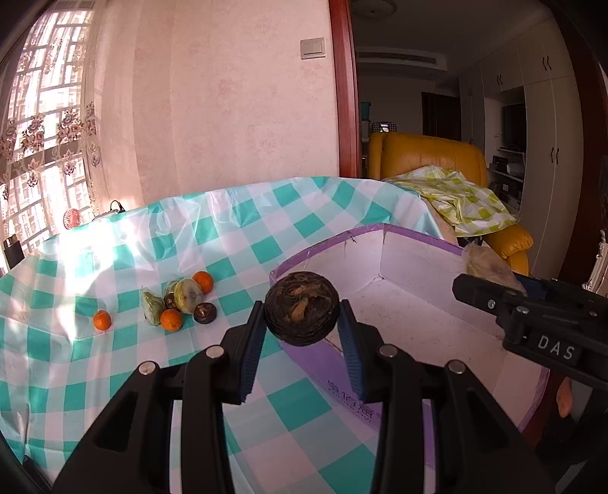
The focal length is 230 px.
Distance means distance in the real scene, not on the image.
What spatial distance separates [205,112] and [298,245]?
2.518ft

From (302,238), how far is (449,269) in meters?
0.32

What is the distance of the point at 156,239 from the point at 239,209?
0.22 meters

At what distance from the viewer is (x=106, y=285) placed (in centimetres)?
38.5

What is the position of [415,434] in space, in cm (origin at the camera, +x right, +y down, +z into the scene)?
(2.9, 4.7, 4.1)

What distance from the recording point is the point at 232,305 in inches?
15.59

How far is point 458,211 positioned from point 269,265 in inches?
33.50

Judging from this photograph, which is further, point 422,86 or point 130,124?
point 422,86

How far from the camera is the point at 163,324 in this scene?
315 mm

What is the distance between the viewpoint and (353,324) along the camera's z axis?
95mm

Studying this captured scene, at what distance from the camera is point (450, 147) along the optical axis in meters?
1.14

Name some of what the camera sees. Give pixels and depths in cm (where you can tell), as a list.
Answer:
- purple box [414,247]: 36.5 cm
- dark wrinkled fruit [301,309]: 10.8 cm
- checked worktop [113,364]

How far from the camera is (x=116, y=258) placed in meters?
0.41

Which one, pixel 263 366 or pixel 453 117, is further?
pixel 453 117

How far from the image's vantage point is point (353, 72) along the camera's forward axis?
0.61m

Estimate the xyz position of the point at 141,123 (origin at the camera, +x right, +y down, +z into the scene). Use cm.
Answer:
(-68.1, -53.4, 70.4)

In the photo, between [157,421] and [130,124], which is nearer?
[157,421]

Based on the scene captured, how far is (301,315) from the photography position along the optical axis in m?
0.11
